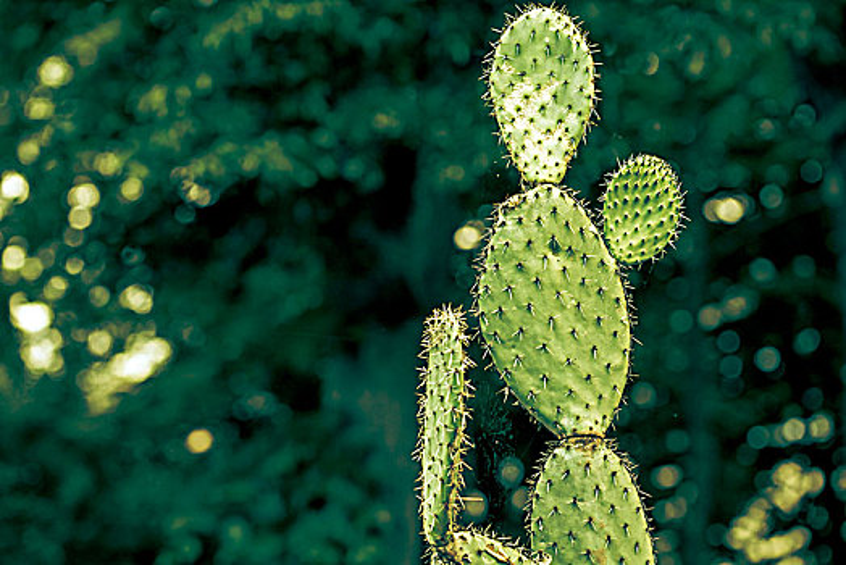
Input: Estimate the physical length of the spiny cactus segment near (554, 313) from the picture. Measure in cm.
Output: close to 24.0 cm
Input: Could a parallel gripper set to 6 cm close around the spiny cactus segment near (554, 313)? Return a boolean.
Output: false
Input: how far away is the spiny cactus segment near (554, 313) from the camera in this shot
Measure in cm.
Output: Around 104.3 cm.
